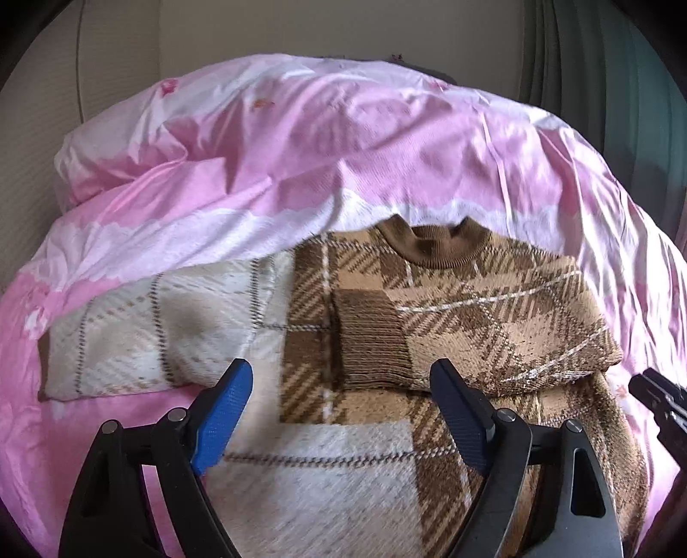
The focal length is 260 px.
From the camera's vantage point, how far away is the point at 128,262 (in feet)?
0.753

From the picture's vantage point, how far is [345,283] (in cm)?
23.1

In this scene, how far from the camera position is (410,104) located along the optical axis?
1.046 ft

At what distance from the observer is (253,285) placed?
0.228 m

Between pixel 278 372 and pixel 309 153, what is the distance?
0.996 ft

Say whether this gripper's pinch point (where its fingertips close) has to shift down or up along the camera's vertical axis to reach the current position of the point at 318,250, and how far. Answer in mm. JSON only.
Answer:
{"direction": "up", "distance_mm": 72}

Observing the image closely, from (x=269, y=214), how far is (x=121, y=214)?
0.260m

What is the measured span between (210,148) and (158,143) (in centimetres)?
12.2

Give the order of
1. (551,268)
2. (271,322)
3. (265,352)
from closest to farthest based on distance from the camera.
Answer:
(265,352) → (271,322) → (551,268)

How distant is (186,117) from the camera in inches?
13.54

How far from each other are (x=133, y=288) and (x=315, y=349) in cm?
18.7

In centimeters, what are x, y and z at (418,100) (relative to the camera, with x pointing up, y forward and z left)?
(29.7, 32.1, -12.2)

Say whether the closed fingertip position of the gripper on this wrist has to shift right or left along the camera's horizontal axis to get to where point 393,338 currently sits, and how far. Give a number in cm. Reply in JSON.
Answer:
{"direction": "right", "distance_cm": 3.8}

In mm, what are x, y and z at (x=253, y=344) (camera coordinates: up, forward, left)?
(-38, 174, 60)

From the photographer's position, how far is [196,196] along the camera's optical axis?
0.318m

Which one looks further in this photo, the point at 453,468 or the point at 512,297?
the point at 512,297

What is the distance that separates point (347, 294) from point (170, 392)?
160mm

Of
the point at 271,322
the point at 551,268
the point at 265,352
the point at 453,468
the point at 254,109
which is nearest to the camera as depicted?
the point at 453,468

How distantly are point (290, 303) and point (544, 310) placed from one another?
0.783 ft

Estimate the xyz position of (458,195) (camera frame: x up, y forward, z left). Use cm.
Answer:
(11.8, 29.2, -14.8)

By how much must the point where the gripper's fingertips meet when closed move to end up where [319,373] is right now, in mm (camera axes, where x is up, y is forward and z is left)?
(-20, 34, 13)

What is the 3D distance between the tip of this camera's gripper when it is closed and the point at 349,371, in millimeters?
34

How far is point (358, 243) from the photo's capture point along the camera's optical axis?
0.257 metres

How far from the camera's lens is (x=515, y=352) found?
0.562 ft

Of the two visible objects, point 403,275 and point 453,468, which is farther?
point 403,275

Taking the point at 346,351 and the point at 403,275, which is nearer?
the point at 346,351

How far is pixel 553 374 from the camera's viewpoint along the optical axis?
0.153 metres
